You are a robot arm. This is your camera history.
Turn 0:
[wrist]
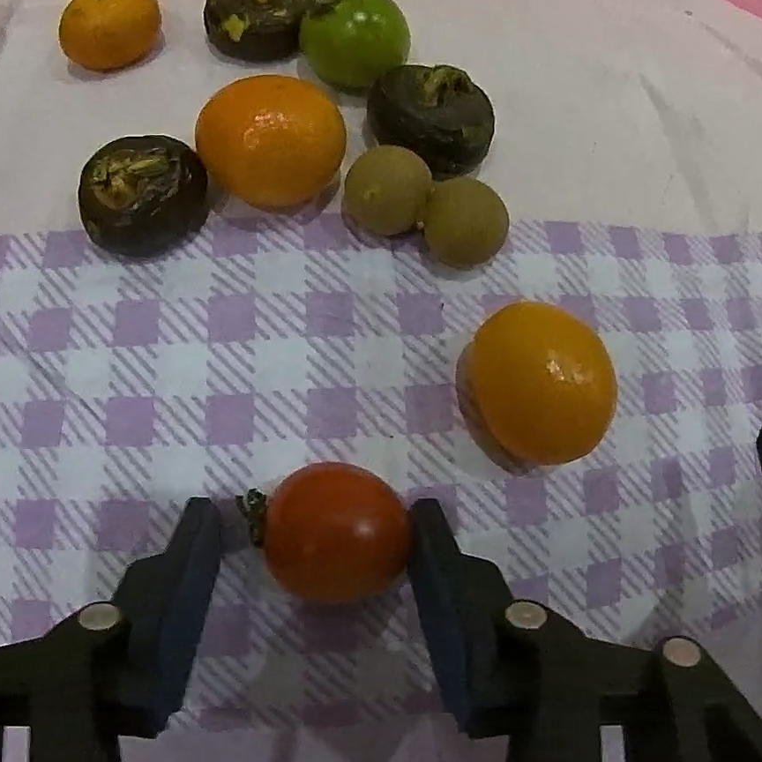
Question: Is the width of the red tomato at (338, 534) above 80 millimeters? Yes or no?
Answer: No

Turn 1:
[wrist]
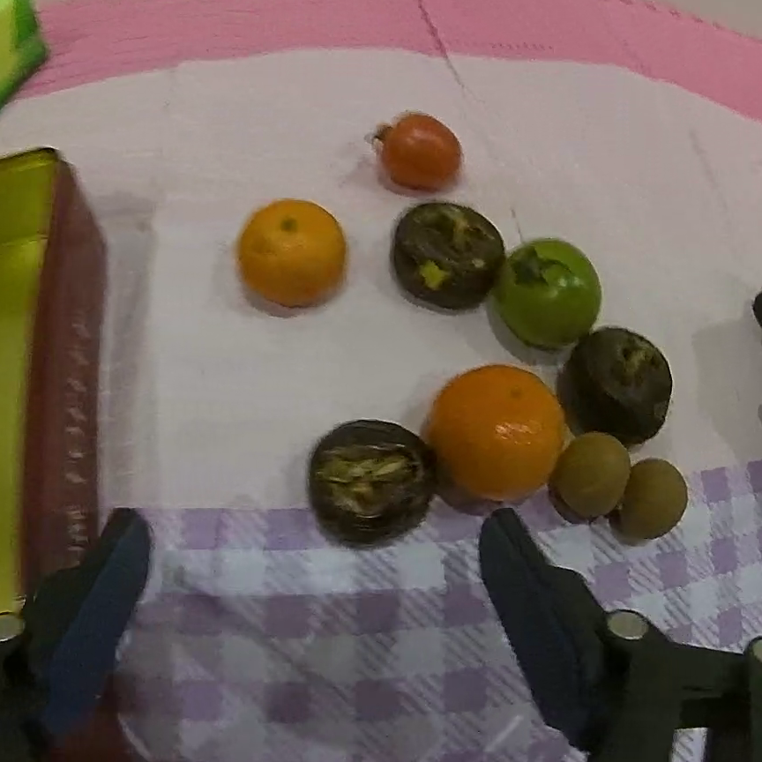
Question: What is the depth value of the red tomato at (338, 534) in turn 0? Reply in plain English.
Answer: The camera is 104 millimeters from the red tomato at (338, 534) in turn 0.

